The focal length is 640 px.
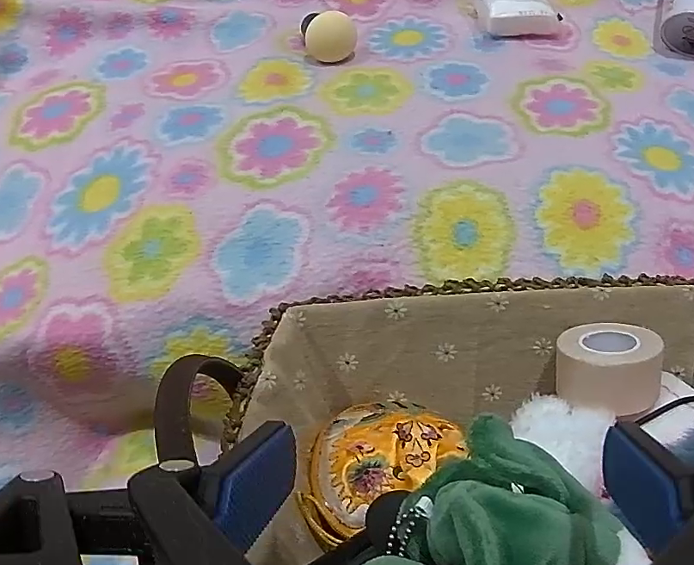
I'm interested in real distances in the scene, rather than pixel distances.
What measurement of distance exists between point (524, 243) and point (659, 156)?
12.4cm

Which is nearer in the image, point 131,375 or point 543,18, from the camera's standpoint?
point 131,375

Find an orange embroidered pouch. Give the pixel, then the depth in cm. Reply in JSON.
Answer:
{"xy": [376, 449], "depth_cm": 26.1}

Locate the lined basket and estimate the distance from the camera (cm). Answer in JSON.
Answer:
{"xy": [621, 316], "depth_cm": 28.5}

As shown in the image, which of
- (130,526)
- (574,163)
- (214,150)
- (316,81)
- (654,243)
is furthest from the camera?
(316,81)

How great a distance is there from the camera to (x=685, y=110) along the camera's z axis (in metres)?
0.391

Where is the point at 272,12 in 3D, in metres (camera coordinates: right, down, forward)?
(-0.070, -0.229, 0.515)

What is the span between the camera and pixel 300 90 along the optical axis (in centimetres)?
42.6

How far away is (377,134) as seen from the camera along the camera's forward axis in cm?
38.0

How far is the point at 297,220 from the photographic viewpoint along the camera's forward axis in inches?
12.92

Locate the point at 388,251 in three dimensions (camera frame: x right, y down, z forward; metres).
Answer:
(0.020, -0.015, 0.307)

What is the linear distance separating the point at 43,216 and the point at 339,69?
23.1 cm

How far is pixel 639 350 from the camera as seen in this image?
25.3cm

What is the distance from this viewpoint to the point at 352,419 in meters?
0.282

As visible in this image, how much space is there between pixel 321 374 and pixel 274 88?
0.219 metres

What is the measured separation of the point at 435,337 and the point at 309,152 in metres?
0.139

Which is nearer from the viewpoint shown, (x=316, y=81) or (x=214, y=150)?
(x=214, y=150)

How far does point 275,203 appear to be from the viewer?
1.108 ft

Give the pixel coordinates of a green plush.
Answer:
[516,531]

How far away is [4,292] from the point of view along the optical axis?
319 millimetres
